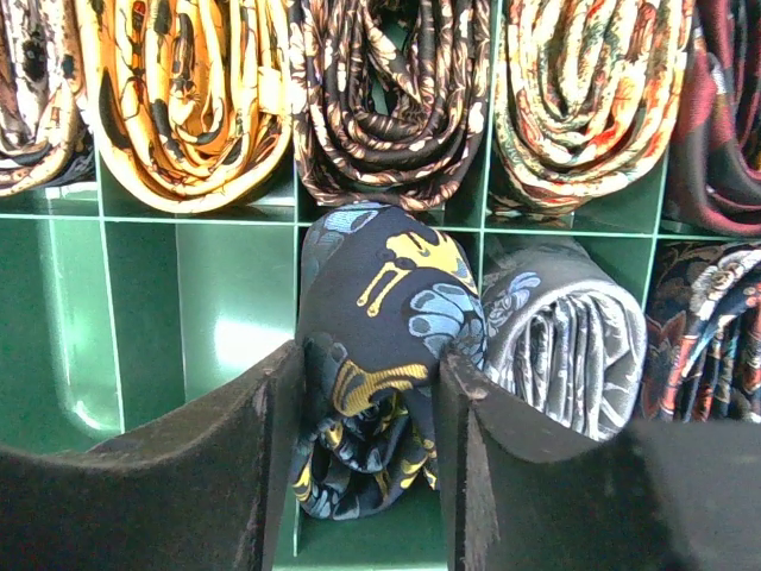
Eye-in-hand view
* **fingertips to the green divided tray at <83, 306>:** 14.9 centimeters
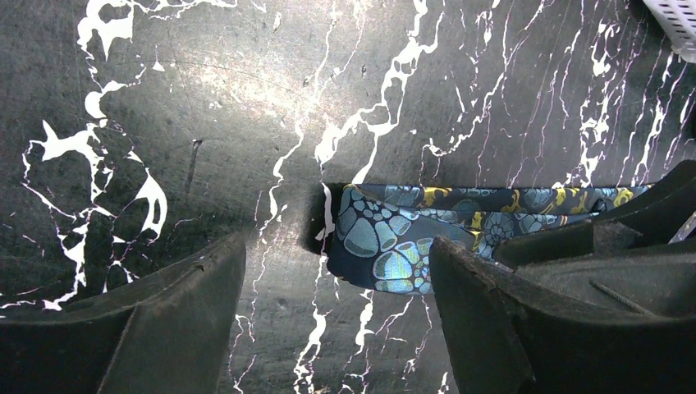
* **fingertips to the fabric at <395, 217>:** 3.7 centimeters
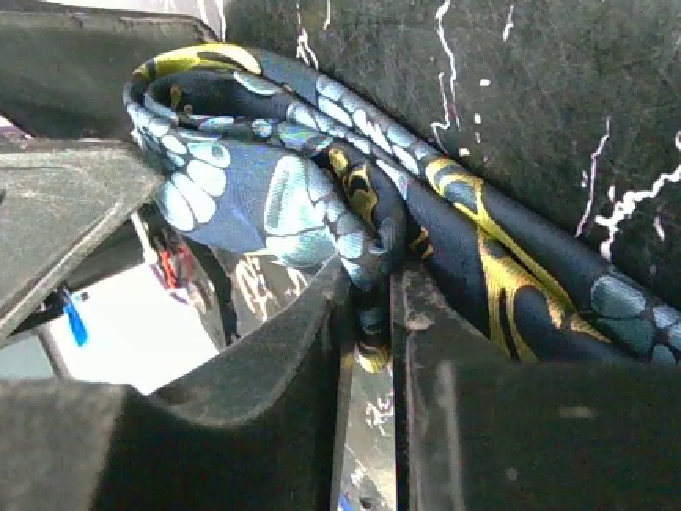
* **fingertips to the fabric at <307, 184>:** 2.3 centimeters
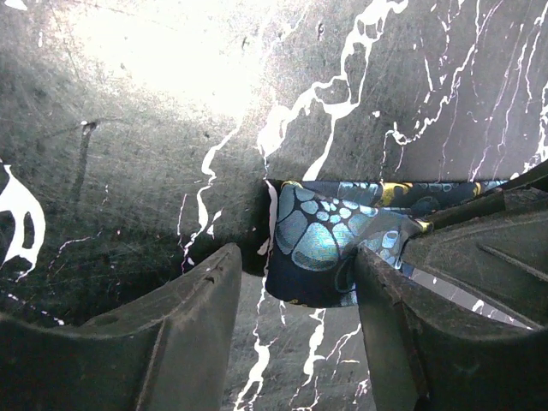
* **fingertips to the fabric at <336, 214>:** 2.3 centimeters
